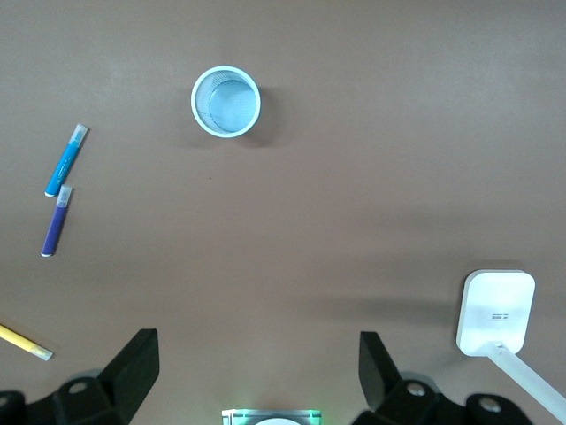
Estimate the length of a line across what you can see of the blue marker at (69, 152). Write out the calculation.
Physical span: about 13.2 cm
Opposite edges: (48, 195), (83, 126)
Apparent span = sqrt((83 - 48)^2 + (195 - 126)^2) = 77 px
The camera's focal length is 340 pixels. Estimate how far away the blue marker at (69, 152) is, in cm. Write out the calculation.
Distance = focal length * physical span / apparent span = 340 * 13.2 / 77 = 58.3 cm
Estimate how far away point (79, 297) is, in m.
0.615
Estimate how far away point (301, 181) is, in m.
0.570
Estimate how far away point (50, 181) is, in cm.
55.8
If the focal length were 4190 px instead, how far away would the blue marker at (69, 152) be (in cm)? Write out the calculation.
Distance = focal length * physical span / apparent span = 4190 * 13.2 / 77 = 718.3 cm
